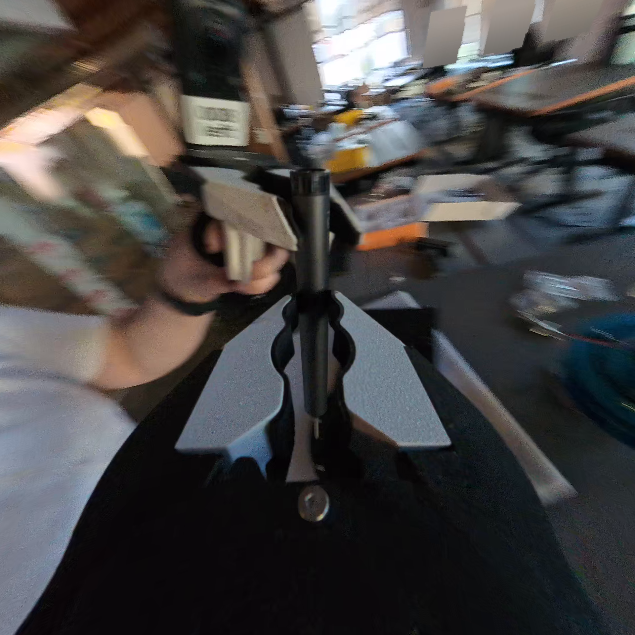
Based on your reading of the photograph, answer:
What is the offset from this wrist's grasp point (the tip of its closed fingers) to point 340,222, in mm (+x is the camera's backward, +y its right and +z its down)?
(24, 13, -33)

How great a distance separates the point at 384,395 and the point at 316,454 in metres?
0.27

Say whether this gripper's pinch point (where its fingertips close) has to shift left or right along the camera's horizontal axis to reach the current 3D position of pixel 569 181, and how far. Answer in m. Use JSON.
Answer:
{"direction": "right", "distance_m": 1.932}

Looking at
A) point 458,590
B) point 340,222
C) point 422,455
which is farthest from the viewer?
point 340,222

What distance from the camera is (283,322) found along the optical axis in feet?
0.35

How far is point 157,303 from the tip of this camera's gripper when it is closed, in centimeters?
22.3

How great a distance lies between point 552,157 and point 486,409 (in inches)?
123.42

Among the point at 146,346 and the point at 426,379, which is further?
the point at 146,346

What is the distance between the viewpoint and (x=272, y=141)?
9.568 feet

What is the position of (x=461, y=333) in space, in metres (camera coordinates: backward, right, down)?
(-0.373, 0.201, 0.023)

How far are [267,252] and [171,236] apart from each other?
147.24 inches

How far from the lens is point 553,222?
207.9cm

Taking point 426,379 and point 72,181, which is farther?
point 72,181

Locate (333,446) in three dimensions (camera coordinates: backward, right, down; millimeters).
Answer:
(-305, 18, 148)

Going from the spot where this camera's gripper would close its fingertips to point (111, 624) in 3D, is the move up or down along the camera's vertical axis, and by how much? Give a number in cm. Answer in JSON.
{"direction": "down", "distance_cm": 5.7}

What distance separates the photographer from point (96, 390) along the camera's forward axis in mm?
305

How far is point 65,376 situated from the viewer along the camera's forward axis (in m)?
0.28

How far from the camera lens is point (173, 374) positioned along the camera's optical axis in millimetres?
2257

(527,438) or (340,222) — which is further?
(527,438)

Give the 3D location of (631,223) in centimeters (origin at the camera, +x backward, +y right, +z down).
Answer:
(-174.0, 205.3, -61.2)

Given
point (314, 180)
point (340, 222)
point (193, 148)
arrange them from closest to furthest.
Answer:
1. point (314, 180)
2. point (340, 222)
3. point (193, 148)

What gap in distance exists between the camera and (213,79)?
0.17 metres

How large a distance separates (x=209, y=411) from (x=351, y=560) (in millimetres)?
47

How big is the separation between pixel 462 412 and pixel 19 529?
32.2 cm

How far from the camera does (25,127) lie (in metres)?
3.16

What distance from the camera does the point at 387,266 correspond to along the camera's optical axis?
1148 millimetres

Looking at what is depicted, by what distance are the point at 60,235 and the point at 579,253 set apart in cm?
305.3
